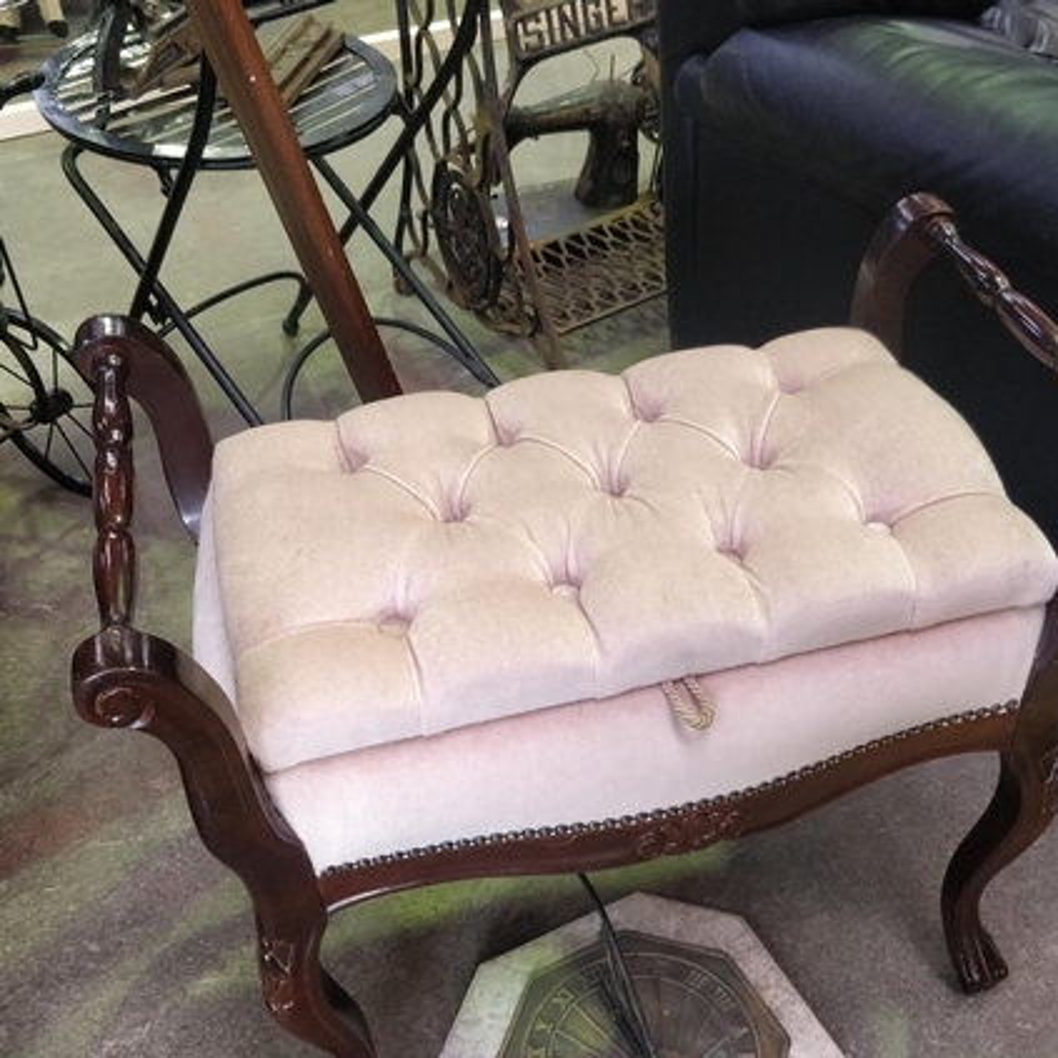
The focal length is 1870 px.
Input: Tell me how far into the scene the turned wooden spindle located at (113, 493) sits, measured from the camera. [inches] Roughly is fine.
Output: 43 in, roughly.
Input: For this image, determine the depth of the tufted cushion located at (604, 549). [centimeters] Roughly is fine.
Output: Approximately 114 cm.
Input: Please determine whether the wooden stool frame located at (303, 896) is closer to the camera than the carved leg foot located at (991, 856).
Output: Yes
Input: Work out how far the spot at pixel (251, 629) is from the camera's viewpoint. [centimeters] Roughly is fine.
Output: Estimated at 109 cm.
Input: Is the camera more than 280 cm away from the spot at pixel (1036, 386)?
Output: No
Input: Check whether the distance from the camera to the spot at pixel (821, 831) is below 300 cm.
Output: Yes
